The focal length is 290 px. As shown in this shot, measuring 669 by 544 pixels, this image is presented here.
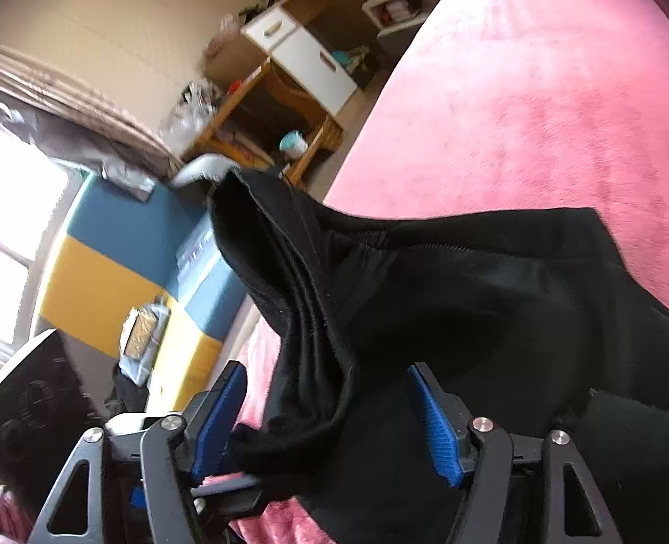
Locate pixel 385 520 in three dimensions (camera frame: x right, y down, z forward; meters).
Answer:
(0.034, 0.153, 0.127)

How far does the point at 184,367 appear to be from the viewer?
25.27 inches

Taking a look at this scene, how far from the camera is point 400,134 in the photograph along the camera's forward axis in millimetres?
301

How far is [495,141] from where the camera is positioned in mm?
205

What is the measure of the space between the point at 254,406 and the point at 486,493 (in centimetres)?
25.5

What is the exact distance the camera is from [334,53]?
4.433ft

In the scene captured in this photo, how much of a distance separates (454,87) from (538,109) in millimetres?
119

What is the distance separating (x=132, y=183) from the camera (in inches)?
36.33

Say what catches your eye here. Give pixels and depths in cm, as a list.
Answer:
- pants (467, 299): 16.1 cm

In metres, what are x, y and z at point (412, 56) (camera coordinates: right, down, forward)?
(0.137, -0.372, 0.381)

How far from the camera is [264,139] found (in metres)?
1.303

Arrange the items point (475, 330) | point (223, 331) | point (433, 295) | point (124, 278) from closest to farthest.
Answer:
point (475, 330) → point (433, 295) → point (223, 331) → point (124, 278)

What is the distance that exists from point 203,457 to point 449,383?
0.438 ft

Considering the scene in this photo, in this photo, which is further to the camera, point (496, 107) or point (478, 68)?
point (478, 68)

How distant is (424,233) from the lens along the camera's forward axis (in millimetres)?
199

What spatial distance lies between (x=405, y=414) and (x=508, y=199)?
16.5 centimetres

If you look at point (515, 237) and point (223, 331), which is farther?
point (223, 331)

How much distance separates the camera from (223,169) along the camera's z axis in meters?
0.722
